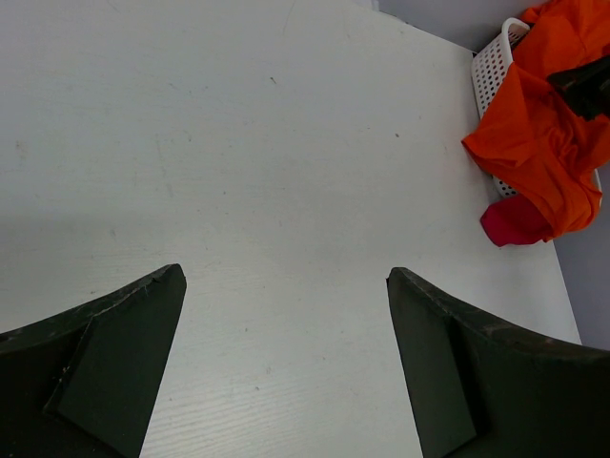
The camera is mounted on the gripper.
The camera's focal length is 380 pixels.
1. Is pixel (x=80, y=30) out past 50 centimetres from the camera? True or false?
False.
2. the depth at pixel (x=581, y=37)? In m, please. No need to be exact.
0.66 metres.
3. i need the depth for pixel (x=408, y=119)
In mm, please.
573 millimetres.
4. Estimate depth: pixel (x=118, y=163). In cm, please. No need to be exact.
34 centimetres.
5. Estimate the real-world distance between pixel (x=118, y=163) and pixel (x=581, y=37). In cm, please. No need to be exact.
79 centimetres.
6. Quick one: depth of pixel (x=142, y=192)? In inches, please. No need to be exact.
13 inches.
